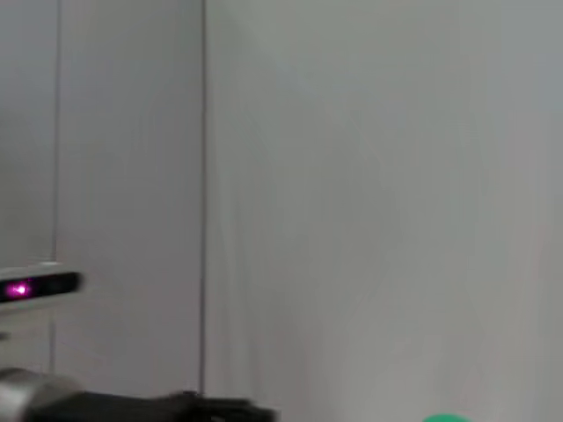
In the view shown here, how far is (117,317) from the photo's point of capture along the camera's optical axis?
1.009m

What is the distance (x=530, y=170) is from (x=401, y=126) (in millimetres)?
183

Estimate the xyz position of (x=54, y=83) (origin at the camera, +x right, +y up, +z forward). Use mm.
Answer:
(-410, 228, 948)

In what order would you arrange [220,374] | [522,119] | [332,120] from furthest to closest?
[220,374], [332,120], [522,119]

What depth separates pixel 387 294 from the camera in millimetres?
694

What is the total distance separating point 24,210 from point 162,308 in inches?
12.41

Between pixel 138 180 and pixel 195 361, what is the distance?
0.390 m

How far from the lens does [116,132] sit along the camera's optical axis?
40.30 inches

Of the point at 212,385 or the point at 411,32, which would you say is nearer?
the point at 411,32

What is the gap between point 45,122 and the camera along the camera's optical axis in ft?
3.075

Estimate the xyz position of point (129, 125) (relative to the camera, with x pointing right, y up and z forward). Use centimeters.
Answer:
(-30.7, 16.9, 104.1)

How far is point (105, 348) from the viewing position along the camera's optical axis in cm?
99.4

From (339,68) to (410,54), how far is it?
0.140 meters

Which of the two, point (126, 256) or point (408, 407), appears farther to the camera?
point (126, 256)

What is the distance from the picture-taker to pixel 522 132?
0.525 m

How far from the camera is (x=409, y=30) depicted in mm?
645

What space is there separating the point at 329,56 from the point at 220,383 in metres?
0.669

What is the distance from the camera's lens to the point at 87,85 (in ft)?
3.240

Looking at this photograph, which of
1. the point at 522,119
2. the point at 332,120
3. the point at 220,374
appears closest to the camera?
the point at 522,119

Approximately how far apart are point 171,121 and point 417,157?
2.006ft

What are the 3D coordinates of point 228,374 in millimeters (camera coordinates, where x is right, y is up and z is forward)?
(-116, -319, 1048)

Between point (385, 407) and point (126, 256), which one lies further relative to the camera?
point (126, 256)

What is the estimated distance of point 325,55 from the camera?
0.791 metres
